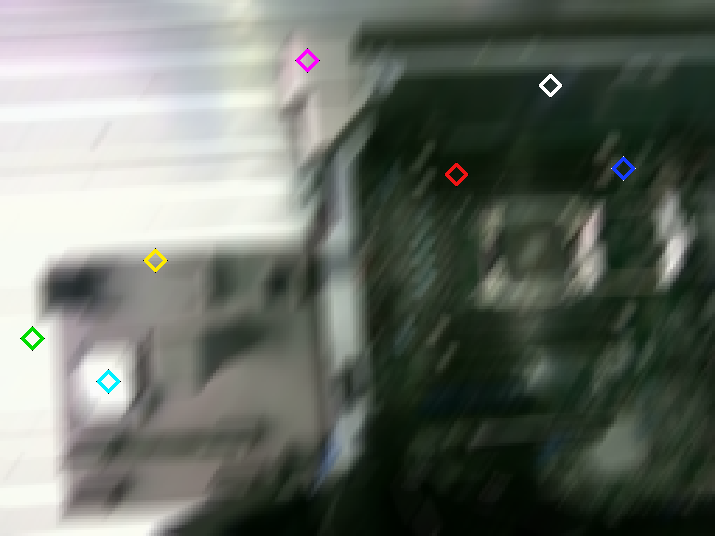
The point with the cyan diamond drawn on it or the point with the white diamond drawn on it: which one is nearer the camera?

the point with the white diamond drawn on it

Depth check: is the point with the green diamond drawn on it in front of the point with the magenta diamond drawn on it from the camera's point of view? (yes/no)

no

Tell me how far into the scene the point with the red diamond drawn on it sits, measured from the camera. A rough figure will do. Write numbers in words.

thirty-six centimetres

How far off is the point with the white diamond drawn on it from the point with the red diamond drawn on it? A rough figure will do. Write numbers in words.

twelve centimetres

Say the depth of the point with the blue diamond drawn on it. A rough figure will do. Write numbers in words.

thirty-seven centimetres

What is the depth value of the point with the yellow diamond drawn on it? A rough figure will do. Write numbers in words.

thirty-seven centimetres

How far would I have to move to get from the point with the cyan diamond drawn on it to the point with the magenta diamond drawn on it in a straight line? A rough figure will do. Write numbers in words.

twenty-nine centimetres

